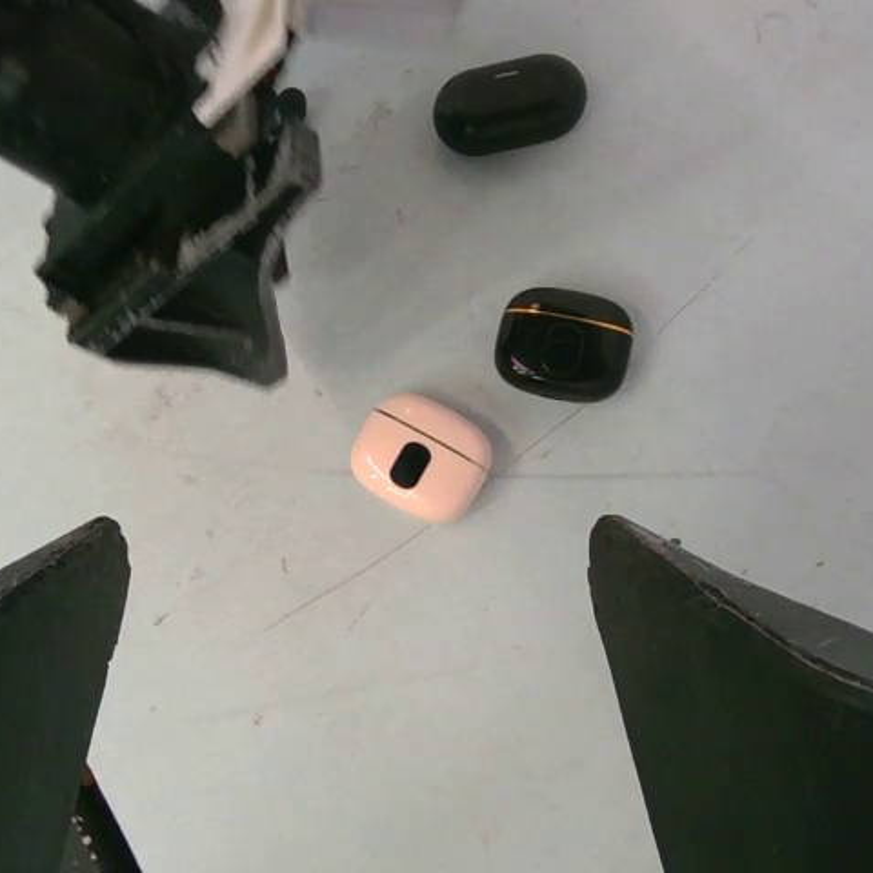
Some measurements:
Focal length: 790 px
true width of the glossy plain black case @ x=568, y=331 (cm): 5.1
the pink case @ x=417, y=453 grip opening (cm): 5.3
the glossy plain black case @ x=568, y=331 / the pink case @ x=417, y=453 distance (cm): 7.7
camera depth of the pink case @ x=417, y=453 (cm): 30.8
